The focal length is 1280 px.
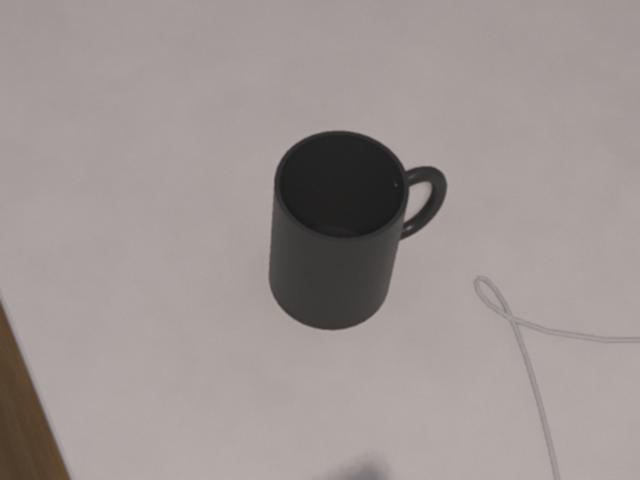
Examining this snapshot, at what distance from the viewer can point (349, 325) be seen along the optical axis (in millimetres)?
805

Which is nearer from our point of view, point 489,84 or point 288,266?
point 288,266

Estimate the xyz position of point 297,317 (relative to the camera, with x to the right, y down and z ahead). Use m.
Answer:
(-0.014, 0.049, 0.804)

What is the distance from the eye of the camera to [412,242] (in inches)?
33.28

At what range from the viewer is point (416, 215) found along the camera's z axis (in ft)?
2.674

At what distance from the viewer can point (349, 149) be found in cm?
77.0

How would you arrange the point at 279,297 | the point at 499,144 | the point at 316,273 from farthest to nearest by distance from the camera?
the point at 499,144
the point at 279,297
the point at 316,273

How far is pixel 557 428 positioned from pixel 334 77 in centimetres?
30.1

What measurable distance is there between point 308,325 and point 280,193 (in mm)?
93

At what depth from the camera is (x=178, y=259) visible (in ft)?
2.712

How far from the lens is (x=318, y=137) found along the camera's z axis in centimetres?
75.6

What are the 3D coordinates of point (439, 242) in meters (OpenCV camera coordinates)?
(0.079, 0.002, 0.847)

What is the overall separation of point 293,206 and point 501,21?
0.845 ft

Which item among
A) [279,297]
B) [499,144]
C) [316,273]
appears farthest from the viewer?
[499,144]

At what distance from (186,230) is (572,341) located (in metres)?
0.260

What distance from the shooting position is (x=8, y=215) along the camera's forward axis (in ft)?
2.744

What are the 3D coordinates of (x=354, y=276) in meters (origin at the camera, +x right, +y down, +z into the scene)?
(0.020, 0.022, 0.752)

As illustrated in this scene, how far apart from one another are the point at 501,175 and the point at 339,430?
8.82 inches

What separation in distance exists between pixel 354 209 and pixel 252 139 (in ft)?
0.343

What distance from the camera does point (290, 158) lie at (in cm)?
75.2

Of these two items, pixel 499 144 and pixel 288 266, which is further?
pixel 499 144

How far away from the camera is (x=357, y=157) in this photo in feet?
2.541
